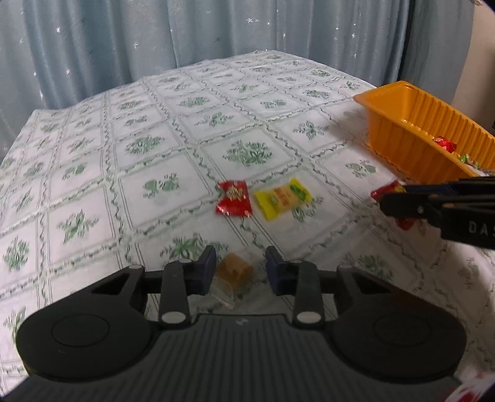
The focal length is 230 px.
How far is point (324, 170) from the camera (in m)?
0.24
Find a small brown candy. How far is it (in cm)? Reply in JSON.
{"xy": [234, 270], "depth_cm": 15.1}
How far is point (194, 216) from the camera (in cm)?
20.2
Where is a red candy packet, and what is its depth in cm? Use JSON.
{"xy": [234, 203], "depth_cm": 20.1}
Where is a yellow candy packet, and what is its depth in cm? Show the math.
Position in the image: (283, 198)
Opposite edges: (258, 208), (304, 186)
Size in the image = sqrt((304 - 258)^2 + (208 - 186)^2) = 51 px
Real size: about 4.9 cm
Depth = focal length * real size / size in the image = 230 * 4.9 / 51 = 22.1 cm
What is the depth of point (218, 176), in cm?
23.6
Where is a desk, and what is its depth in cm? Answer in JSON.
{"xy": [161, 130], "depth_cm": 30.2}
